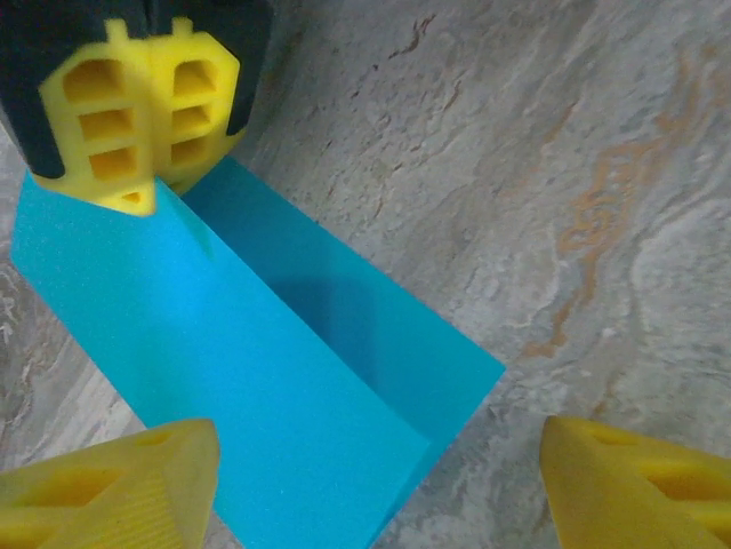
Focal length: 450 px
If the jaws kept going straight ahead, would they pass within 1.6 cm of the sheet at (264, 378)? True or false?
False

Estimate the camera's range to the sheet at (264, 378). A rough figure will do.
11 cm

